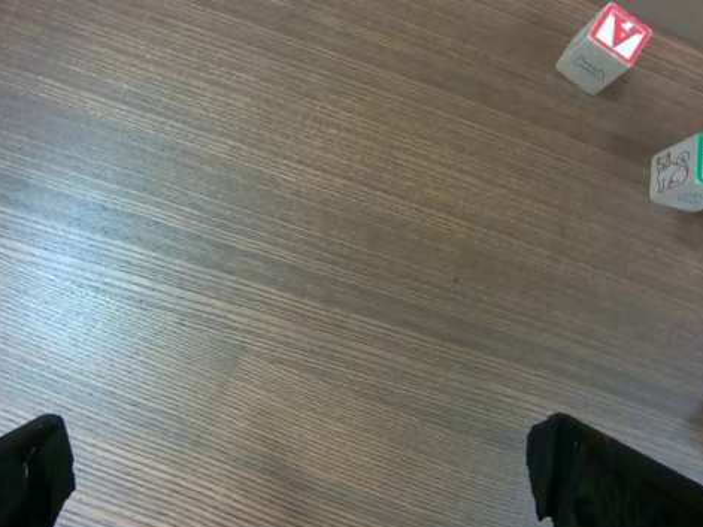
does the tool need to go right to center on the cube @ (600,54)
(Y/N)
Y
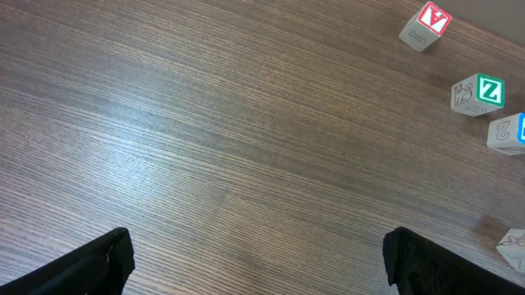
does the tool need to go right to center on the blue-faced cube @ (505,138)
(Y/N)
Y
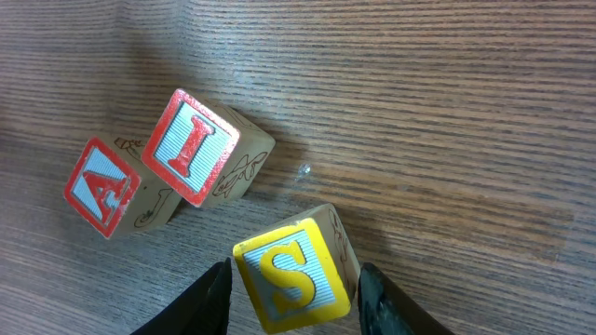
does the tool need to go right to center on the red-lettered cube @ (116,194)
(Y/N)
N
